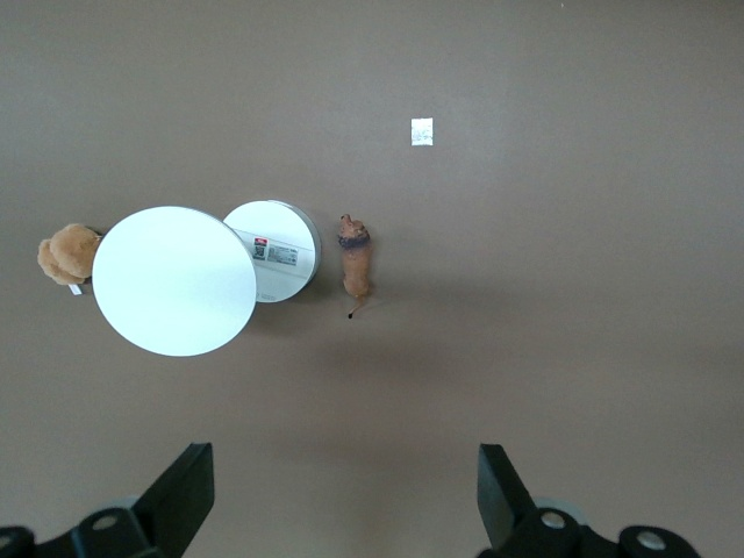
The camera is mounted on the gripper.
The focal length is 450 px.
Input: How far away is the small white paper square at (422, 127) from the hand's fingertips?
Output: approx 16.6 inches
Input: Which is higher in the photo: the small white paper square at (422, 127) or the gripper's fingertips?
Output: the small white paper square at (422, 127)
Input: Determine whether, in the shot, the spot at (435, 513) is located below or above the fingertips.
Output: below
